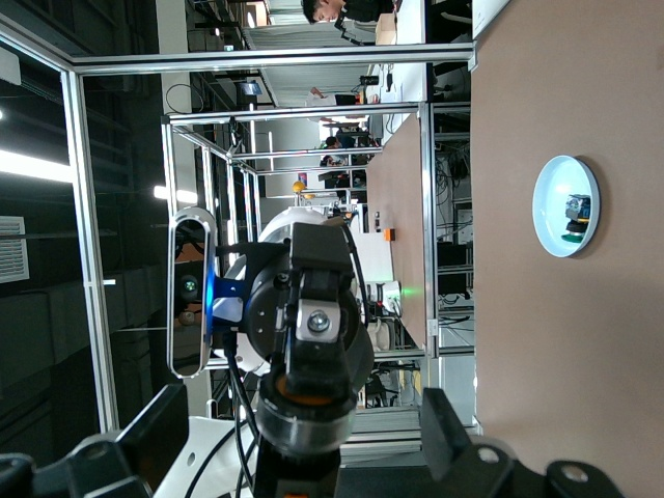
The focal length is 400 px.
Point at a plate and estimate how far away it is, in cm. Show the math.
Pixel: (565, 176)
Edge pixels: (566, 156), (566, 256)
Span in the image = 256 - 156 = 100 px
Physical span: about 18.1 cm
Distance from the camera = focal length * physical span / span in the image = 400 * 18.1 / 100 = 72.4 cm
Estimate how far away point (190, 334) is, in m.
0.278
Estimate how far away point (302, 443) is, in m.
0.133
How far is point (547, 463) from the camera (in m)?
0.844
